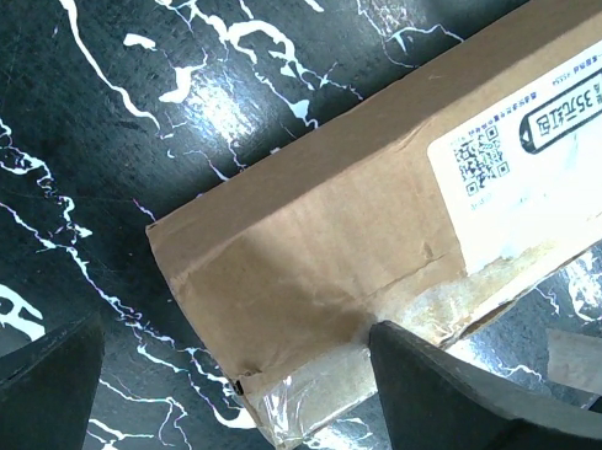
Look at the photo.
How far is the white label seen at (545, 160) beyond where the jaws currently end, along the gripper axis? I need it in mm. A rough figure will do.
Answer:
roughly 42 mm
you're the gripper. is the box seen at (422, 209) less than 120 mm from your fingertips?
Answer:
yes
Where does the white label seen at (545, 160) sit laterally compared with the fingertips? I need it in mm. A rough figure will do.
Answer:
right: 96 mm
